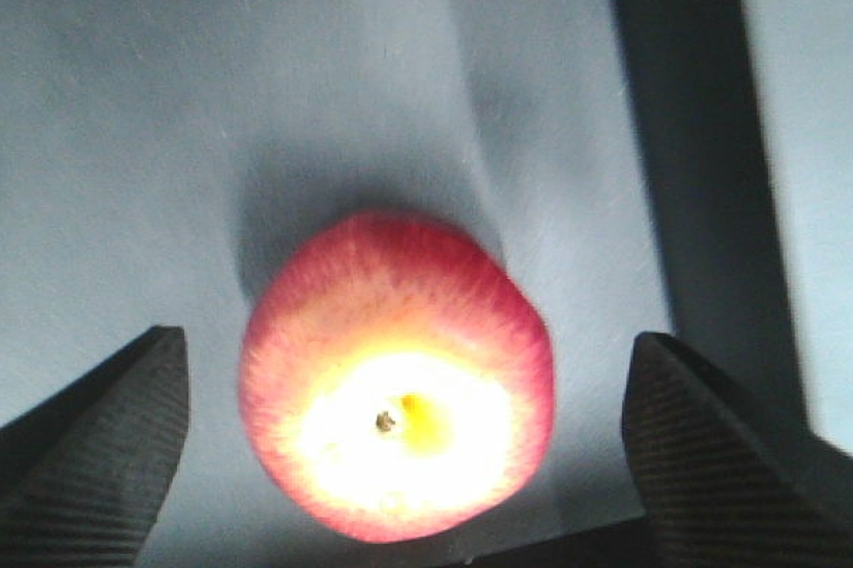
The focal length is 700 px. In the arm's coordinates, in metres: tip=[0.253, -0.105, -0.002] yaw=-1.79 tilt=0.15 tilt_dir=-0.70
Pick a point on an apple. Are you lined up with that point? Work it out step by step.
Apple: pixel (397, 377)
Where the gripper would land: (413, 331)
Gap right in the image: about -0.003 m
Gap up in the image: about -0.010 m
Image right, in the arm's axes = (cos(yaw), sin(yaw)) = (cos(-1.79), sin(-1.79)) = (-0.217, -0.976)
Image up, in the arm's axes = (-sin(yaw), cos(yaw)) = (0.976, -0.217)
Move = gap right * image right + gap up * image up = -0.003 * (-0.217, -0.976) + (-0.010) * (0.976, -0.217) = (-0.009, 0.005) m
Goal = tip + move = (0.253, -0.105) + (-0.009, 0.005) = (0.244, -0.100) m
Distance to move = sqrt((-0.009)^2 + 0.005^2) = 0.010 m
Lined up (within 0.02 m)? 0.010 < 0.02, so yes
